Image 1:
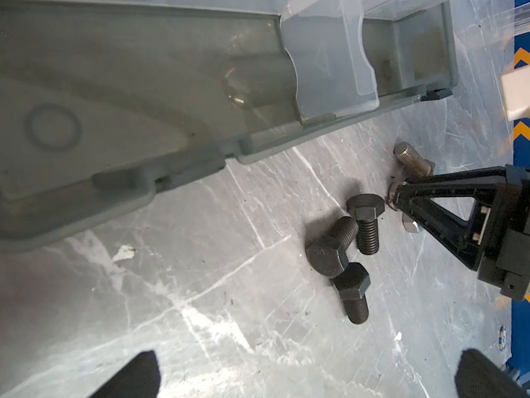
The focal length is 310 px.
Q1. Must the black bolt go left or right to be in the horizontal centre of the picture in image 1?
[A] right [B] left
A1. B

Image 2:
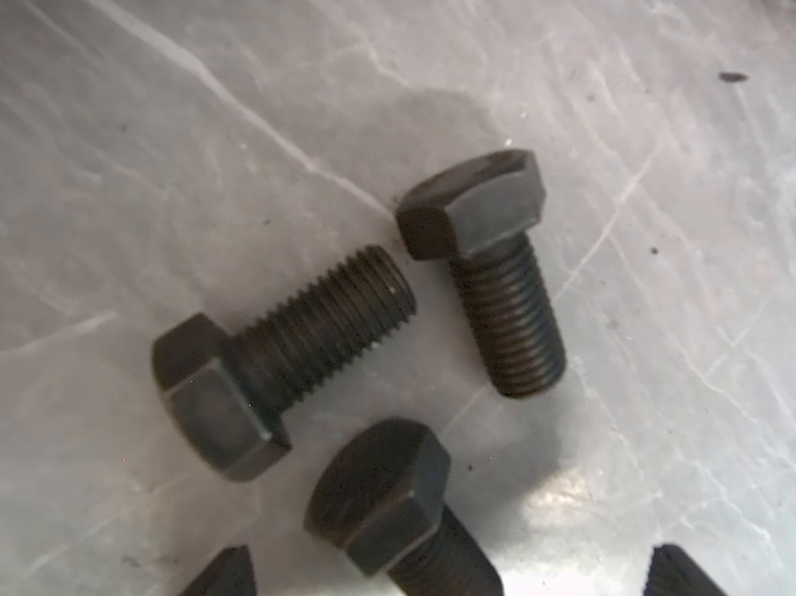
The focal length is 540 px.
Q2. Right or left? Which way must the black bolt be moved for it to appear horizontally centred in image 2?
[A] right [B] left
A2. A

